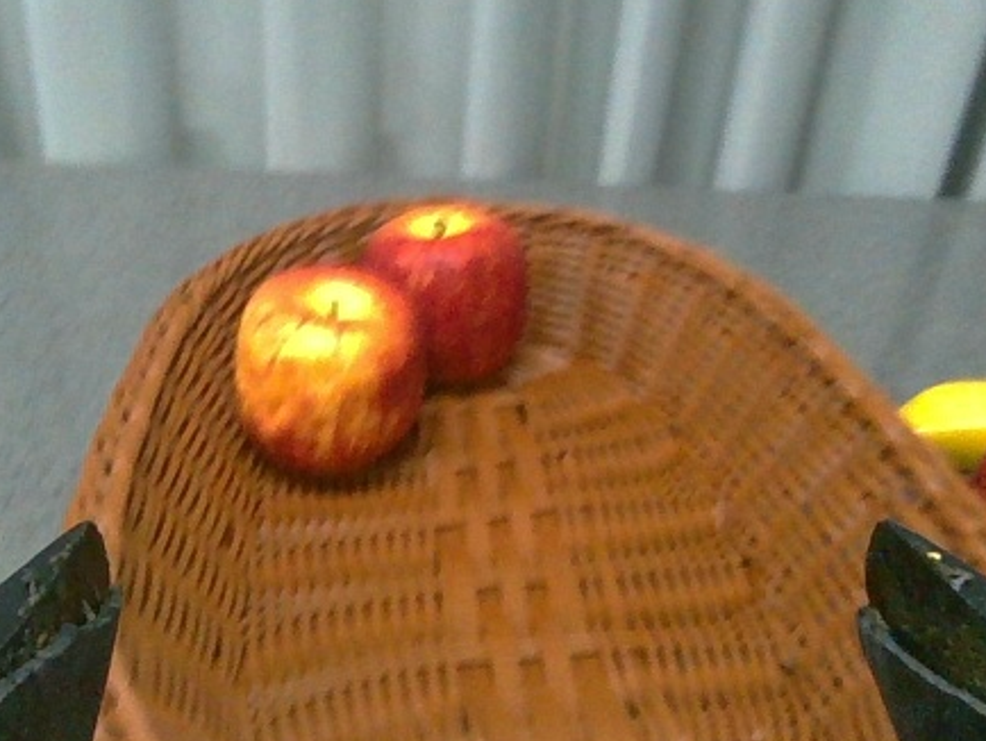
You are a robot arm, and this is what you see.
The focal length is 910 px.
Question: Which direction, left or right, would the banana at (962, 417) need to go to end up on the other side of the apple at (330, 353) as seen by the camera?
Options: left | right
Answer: left

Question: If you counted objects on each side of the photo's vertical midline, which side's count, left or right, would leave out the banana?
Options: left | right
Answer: left

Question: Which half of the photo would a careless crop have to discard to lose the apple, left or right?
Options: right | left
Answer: left

